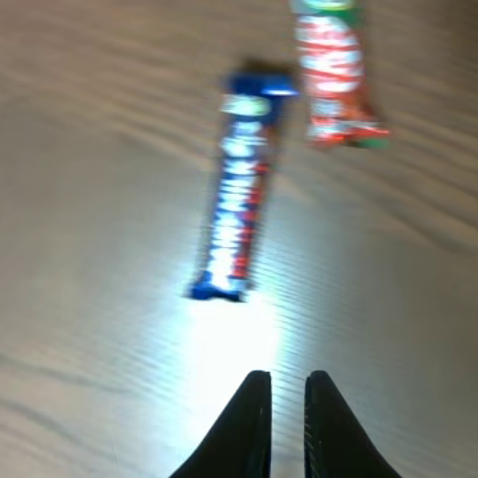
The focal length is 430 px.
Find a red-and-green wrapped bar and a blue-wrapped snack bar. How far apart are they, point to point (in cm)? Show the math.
Red-and-green wrapped bar: pixel (331, 73), depth ≈ 24.7 cm
Blue-wrapped snack bar: pixel (242, 186), depth ≈ 26.0 cm
Offset in the image plane ≈ 8.2 cm
Depth offset = 26.0 - 24.7 = 1.3 cm
Total distance = √(offset in the image plane² + depth offset²) = √(8.2² + 1.3²) = 8.3 cm
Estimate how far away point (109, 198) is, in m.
0.294
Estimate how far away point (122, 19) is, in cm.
26.5
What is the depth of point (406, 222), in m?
0.269
